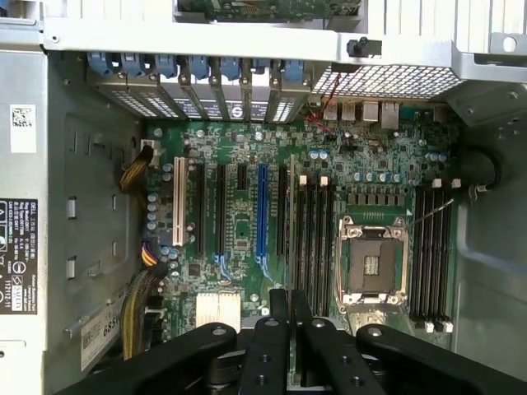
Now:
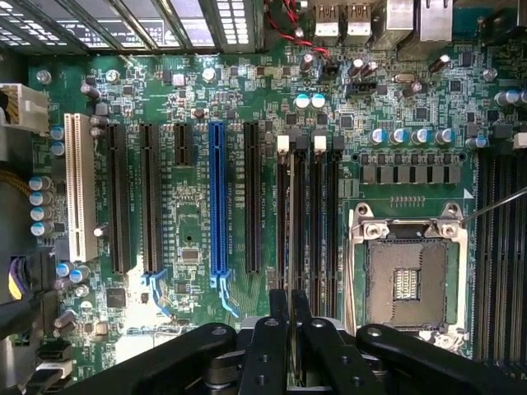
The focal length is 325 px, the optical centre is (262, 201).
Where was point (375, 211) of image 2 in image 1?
[354, 220]
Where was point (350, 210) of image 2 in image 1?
[339, 219]
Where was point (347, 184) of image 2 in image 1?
[338, 204]
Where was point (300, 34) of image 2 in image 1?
[315, 115]
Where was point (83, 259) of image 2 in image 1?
[180, 244]
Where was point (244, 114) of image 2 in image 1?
[278, 160]
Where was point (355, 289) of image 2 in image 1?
[341, 267]
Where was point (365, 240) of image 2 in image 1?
[348, 238]
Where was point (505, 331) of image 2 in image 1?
[429, 295]
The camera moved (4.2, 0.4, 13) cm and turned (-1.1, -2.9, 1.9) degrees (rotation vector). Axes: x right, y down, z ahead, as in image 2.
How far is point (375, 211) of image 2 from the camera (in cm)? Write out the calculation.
Same point in image 1: (354, 220)
Lens distortion: small
Corrected for the turn = (354, 220) rotated by (1.1, 2.9, -1.9) degrees = (372, 211)
Disparity in x = 372 − 375 = -3 px, too small to triangulate
Estimated depth ≈ 19.9 cm
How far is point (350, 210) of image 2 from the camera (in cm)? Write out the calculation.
Same point in image 1: (339, 219)
Lens distortion: small
Corrected for the turn = (339, 219) rotated by (1.1, 2.9, -1.9) degrees = (357, 210)
Disparity in x = 357 − 350 = 7 px, too small to triangulate
Estimated depth ≈ 19.7 cm
